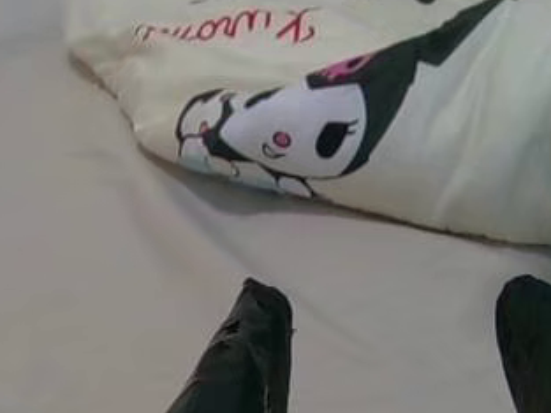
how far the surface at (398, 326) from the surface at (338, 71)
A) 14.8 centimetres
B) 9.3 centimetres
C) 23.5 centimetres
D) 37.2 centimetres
A) 14.8 centimetres
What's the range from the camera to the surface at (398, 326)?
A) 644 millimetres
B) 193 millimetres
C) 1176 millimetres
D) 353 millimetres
D) 353 millimetres
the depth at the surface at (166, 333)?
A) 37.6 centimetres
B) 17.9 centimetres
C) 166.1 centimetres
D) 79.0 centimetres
A) 37.6 centimetres
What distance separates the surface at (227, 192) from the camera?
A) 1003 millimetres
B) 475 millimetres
B) 475 millimetres
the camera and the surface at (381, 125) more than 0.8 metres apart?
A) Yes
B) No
B) No
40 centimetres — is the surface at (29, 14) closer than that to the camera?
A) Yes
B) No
B) No
